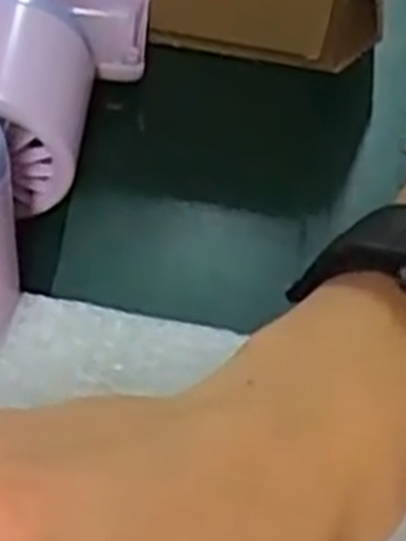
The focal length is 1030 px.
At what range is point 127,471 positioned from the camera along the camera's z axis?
0.664 feet

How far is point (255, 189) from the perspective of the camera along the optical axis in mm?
357

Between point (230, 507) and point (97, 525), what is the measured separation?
0.093 ft

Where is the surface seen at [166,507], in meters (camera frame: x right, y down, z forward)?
(-0.007, 0.044, 0.197)

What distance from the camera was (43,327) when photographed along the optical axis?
0.297 metres

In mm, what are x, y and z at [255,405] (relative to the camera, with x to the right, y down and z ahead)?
(11, 29, 227)

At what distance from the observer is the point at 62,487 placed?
7.55 inches

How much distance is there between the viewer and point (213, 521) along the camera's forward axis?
0.197 meters

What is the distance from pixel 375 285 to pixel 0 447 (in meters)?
0.102

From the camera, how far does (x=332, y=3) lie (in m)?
0.368

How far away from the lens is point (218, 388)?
23.2 cm

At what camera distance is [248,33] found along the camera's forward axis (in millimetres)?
385

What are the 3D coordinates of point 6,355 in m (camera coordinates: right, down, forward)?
(-0.055, 0.024, 0.291)

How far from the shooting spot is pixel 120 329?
11.81 inches

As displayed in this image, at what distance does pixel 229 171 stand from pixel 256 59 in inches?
2.22

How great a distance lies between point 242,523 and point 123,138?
0.628 ft
